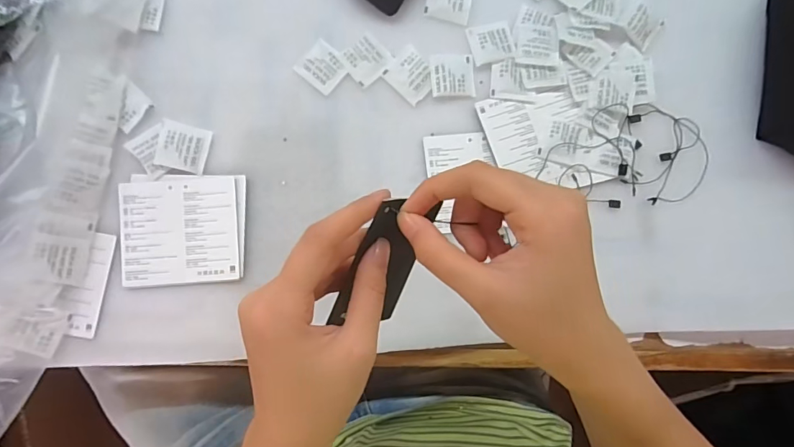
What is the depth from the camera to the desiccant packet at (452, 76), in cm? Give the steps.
Opposite edges: (430, 76), (474, 76)
Real size across the line of sight ~ 4.0 cm
Apparent size = 474 - 430 = 44 px
Focal length ~ 450 px
Distance = focal length * real size / apparent size = 450 * 4.0 / 44 = 40.9 cm
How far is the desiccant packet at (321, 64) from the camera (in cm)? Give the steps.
Opposite edges: (306, 53), (339, 83)
Real size across the line of sight ~ 4.1 cm
Apparent size = sqrt((339 - 306)**2 + (83 - 53)**2) = 45 px
Distance = focal length * real size / apparent size = 450 * 4.1 / 45 = 41.0 cm
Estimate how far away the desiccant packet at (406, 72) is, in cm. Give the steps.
Opposite edges: (393, 59), (429, 93)
Real size across the line of sight ~ 4.6 cm
Apparent size = sqrt((429 - 393)**2 + (93 - 59)**2) = 50 px
Distance = focal length * real size / apparent size = 450 * 4.6 / 50 = 41.4 cm
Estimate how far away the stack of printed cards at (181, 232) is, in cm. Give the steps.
Opposite edges: (119, 232), (245, 232)
Real size across the line of sight ~ 10.9 cm
Apparent size = 245 - 119 = 126 px
Distance = focal length * real size / apparent size = 450 * 10.9 / 126 = 38.9 cm
